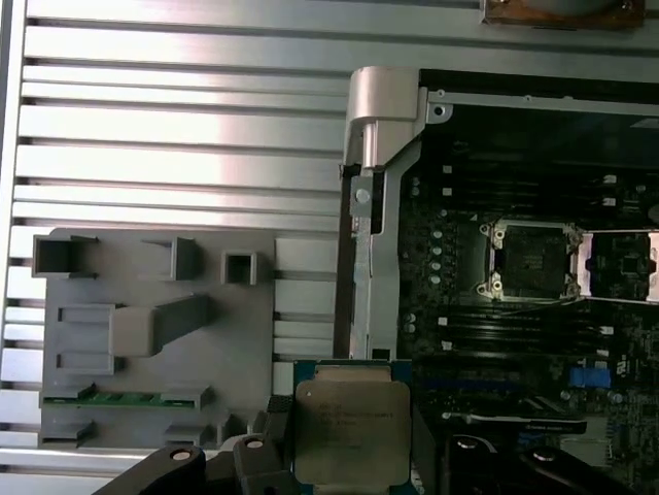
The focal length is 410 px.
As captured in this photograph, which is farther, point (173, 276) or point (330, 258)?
point (330, 258)

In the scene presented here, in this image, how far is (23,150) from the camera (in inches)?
15.75

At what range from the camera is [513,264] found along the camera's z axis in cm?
37.3

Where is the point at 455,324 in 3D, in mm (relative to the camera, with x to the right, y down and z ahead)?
(117, 66, 372)

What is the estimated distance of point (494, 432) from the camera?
36.1cm

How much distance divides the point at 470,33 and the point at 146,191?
357 millimetres

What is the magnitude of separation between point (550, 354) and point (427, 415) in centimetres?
28.8

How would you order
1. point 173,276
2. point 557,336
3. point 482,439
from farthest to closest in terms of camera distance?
point 557,336, point 173,276, point 482,439

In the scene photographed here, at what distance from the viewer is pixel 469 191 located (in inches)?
14.70

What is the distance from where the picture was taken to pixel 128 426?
384mm

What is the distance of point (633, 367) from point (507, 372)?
118mm

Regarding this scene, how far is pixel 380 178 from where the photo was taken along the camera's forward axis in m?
0.24

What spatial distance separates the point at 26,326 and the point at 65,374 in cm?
6.4

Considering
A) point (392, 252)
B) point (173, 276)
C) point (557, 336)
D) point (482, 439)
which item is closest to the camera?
point (482, 439)

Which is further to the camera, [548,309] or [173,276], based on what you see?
[548,309]

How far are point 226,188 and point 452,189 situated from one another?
8.45 inches

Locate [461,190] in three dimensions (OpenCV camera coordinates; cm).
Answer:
(12.3, -5.6, 37.3)

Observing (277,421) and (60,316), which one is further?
(60,316)

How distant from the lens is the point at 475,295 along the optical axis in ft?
1.23

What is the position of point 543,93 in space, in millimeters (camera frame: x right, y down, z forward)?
(122, -90, 229)

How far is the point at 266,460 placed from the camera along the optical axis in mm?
101

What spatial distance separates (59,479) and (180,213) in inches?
11.01

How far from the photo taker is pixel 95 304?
1.234 feet
